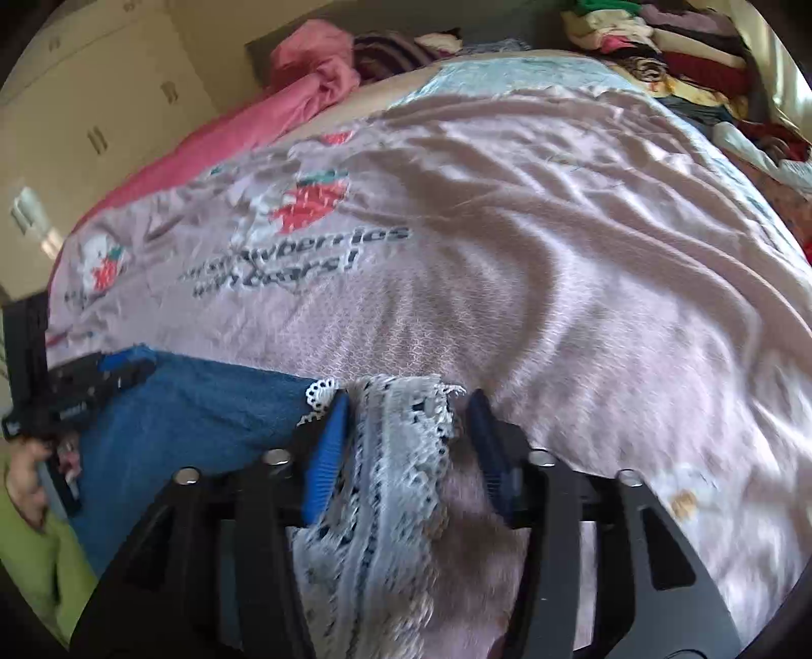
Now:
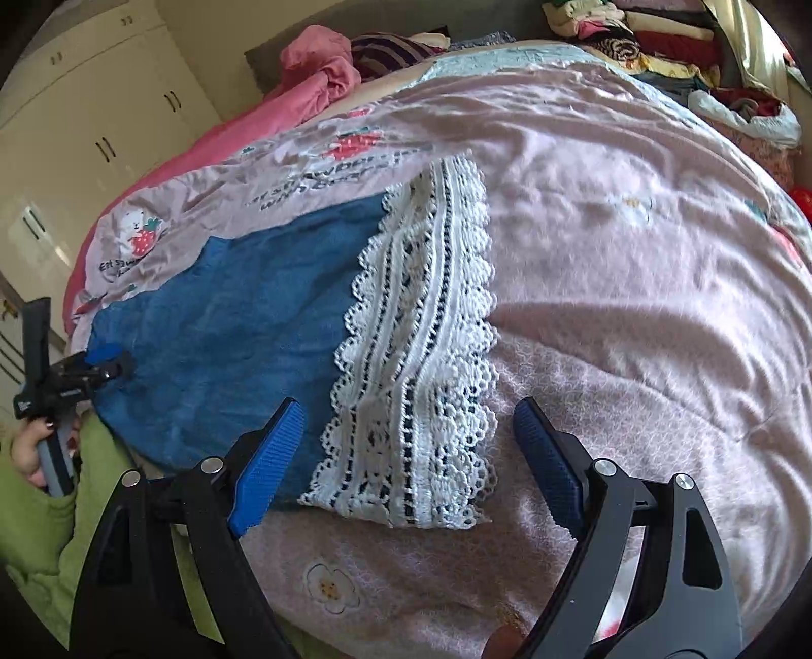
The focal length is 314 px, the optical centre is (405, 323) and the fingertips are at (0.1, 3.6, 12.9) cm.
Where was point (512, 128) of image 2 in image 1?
[531, 235]
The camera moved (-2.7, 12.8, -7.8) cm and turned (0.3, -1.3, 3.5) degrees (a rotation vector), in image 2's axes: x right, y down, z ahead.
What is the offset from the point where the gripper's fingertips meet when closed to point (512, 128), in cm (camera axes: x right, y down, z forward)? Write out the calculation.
Match in image 1: (531, 235)
Lens distortion: too large to triangulate
Estimated depth ≈ 23.5 cm
Right of the camera ≈ 9.9 cm
Down from the camera ≈ -17.9 cm
From the fingertips = (right, down, depth) - fingertips = (9.9, -17.9, 23.5) - (0.1, 3.6, 12.9) = (9.8, -21.5, 10.6) cm
Is that point where the fingertips would close? no
